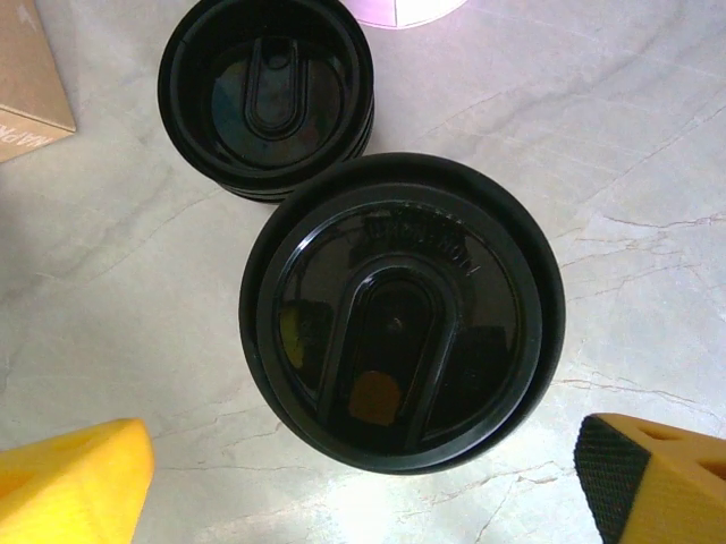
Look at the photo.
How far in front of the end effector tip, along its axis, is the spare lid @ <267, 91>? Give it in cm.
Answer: about 15 centimetres
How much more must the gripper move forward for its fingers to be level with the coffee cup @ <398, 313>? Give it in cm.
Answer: about 3 centimetres
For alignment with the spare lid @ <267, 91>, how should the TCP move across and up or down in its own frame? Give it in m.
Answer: left: 0.04 metres; up: 0.06 metres
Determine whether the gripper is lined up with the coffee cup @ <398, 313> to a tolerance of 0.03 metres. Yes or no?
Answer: yes
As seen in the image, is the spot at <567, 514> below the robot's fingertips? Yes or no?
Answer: yes
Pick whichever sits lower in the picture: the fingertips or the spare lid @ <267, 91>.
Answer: the fingertips
